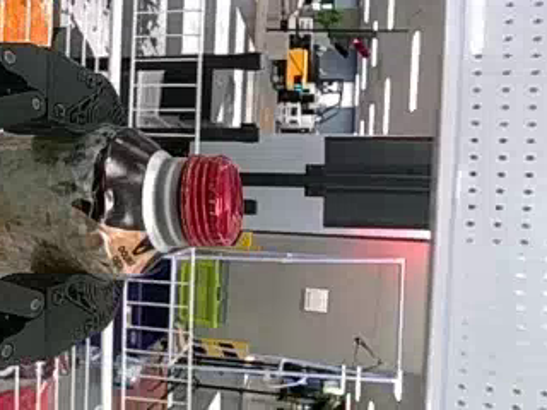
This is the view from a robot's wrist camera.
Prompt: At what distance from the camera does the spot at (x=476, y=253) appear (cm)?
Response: Depth: 36.3 cm.

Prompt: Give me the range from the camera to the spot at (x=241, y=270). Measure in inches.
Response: 80.1 in or so.

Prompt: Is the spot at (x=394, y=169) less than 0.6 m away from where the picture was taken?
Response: No.

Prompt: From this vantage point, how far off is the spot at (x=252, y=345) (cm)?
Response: Depth: 202.6 cm.

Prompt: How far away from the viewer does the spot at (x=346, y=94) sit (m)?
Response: It's about 8.523 m away.

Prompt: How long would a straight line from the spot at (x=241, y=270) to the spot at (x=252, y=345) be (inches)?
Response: The distance is about 16.4 in.

